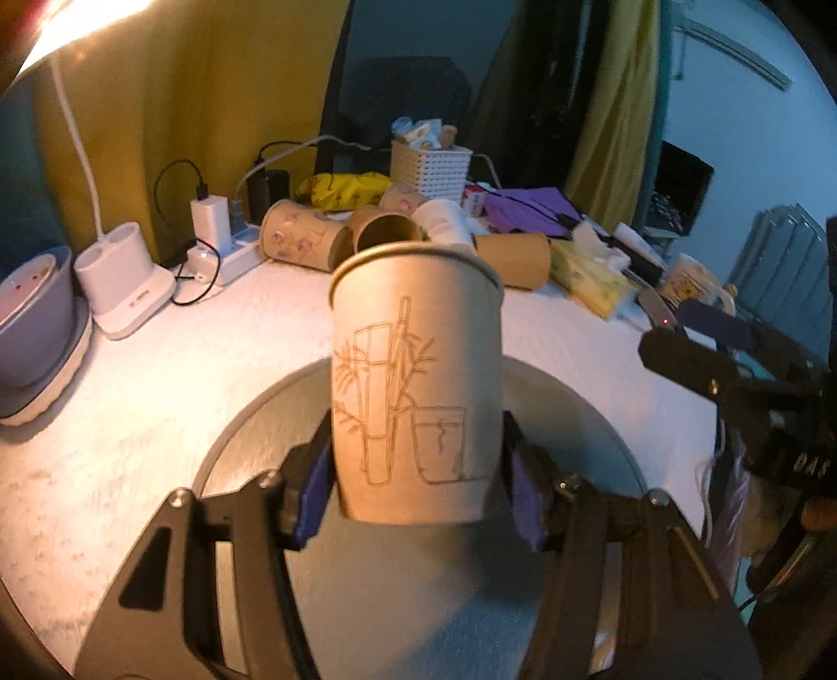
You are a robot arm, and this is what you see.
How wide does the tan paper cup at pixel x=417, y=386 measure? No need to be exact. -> 5 cm
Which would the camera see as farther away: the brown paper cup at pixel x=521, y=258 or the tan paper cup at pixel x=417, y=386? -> the brown paper cup
